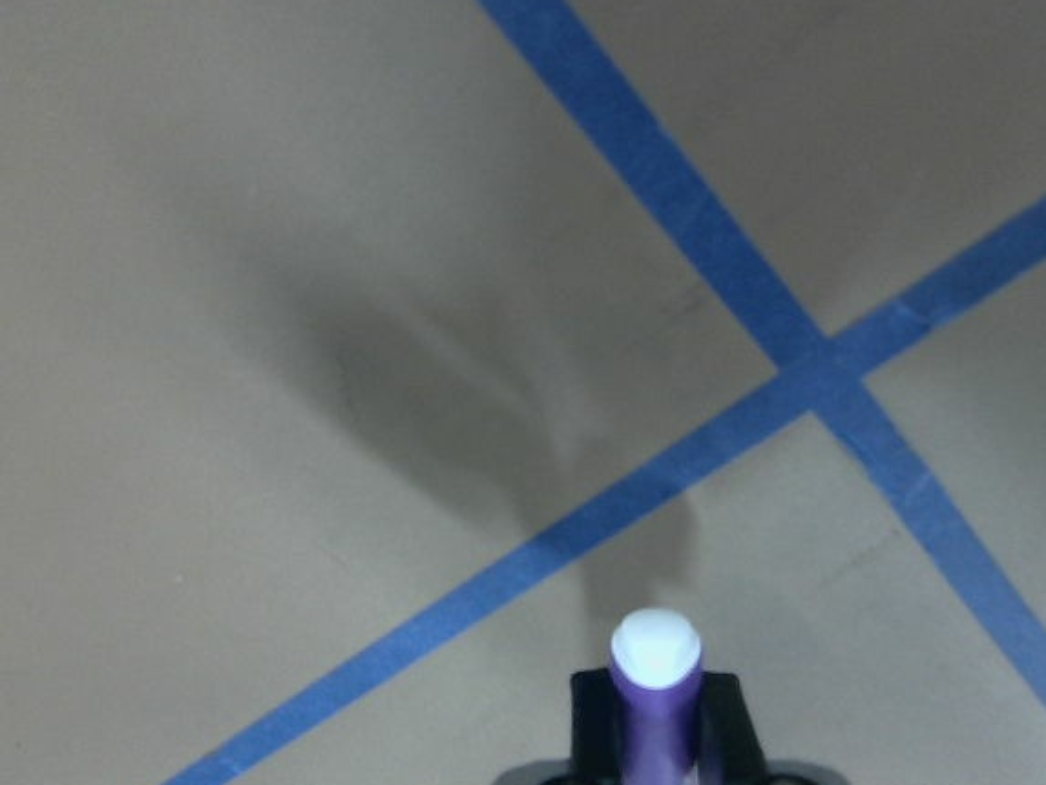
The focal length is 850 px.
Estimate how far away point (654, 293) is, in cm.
14.6
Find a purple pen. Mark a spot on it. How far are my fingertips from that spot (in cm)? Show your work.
Where the fingertips would meet: pixel (654, 725), depth ≈ 16.0 cm
Purple pen: pixel (654, 641), depth ≈ 14.6 cm
Forward = object depth − fingertip depth = 14.6 − 16.0 = -1.4 cm
Right of the fingertips ≈ -0.1 cm
Down from the fingertips ≈ -2.0 cm
Straight-line distance = √(forward² + right² + down²) = √((-1.4)² + (-0.1)² + (-2.0)²) = 2.4 cm
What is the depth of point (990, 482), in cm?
16.2
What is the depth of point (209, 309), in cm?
15.2
